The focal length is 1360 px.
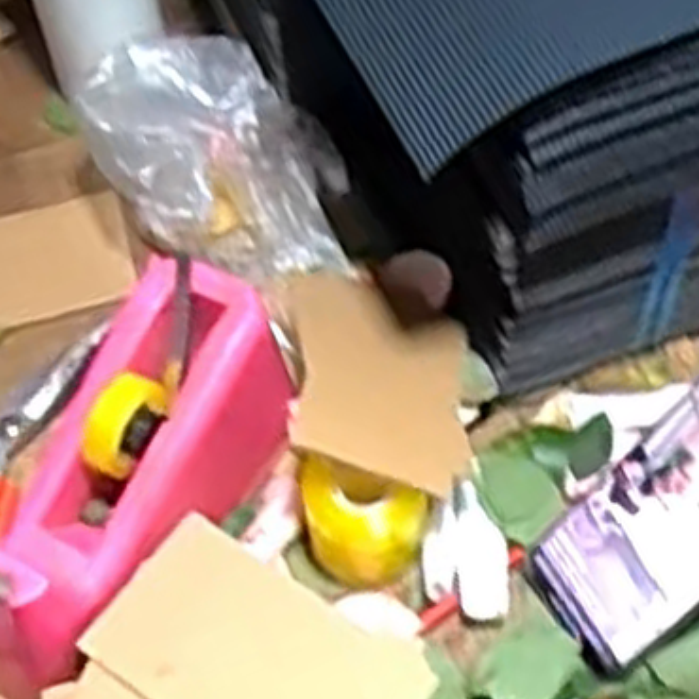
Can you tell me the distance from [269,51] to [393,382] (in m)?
0.212

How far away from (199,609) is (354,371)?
0.146 meters

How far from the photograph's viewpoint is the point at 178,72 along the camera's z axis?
74.6 centimetres

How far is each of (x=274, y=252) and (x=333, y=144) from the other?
110 millimetres

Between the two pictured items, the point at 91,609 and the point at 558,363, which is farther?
the point at 558,363

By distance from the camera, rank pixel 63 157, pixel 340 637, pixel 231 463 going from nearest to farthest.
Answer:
pixel 340 637, pixel 231 463, pixel 63 157

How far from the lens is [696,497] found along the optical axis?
612 millimetres

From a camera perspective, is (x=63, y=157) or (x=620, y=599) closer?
(x=620, y=599)

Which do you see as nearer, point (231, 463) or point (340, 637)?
point (340, 637)

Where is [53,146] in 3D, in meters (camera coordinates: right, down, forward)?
(-0.182, -0.125, 0.837)

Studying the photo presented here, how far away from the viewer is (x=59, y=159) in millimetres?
836

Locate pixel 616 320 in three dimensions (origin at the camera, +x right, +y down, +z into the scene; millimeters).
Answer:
(139, -15, 703)

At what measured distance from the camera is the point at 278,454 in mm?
706

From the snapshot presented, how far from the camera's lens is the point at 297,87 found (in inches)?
31.18

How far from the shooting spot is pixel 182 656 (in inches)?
23.83

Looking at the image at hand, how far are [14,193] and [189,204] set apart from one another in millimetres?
166

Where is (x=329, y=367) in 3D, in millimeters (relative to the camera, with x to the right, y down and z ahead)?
(-10, 9, 699)

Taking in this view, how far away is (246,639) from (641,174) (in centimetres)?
26.9

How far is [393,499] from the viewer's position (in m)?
0.637

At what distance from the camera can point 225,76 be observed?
74.3cm

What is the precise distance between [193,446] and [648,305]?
0.815ft

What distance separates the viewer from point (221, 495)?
66.2 cm

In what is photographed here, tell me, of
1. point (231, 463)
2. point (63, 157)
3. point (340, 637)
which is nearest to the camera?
point (340, 637)
